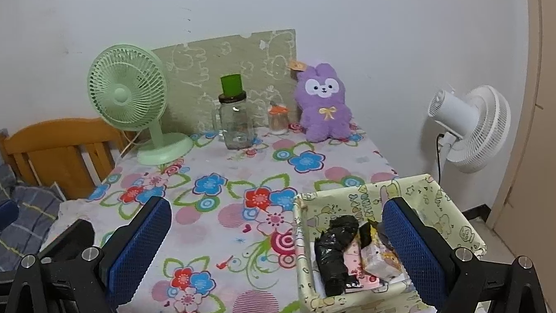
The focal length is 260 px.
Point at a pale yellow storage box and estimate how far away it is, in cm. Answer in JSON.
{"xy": [362, 309], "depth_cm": 17.6}
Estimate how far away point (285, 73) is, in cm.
73.0
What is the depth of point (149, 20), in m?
0.643
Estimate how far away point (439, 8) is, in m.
0.654
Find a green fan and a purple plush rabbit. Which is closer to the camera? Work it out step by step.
Green fan: pixel (127, 80), depth ≈ 48.6 cm
Purple plush rabbit: pixel (320, 91), depth ≈ 64.9 cm
Depths: 48.6 < 64.9
Answer: green fan
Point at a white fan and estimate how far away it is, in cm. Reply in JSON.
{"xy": [477, 119], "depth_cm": 58.6}
